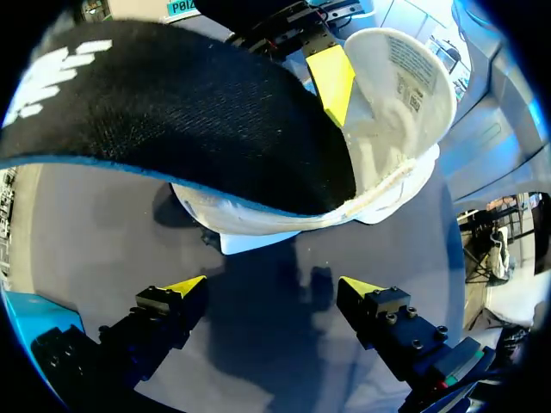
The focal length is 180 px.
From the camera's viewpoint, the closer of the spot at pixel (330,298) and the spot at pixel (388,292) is the spot at pixel (388,292).
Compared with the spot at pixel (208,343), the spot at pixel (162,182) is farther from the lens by 1.6 inches.
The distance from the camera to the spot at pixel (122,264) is 5.8 inches.
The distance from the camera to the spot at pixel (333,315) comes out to 6.0 inches.
